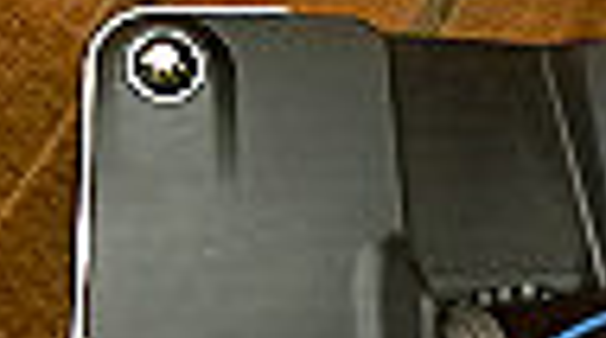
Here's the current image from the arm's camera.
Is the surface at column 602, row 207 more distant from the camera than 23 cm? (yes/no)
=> Yes.
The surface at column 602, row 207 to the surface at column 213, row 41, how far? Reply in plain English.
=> Roughly 35.3 cm.
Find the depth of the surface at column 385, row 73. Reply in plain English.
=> About 45.3 cm.
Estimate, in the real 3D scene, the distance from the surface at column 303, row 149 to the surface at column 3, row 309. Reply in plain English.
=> Straight line: 44.1 cm.
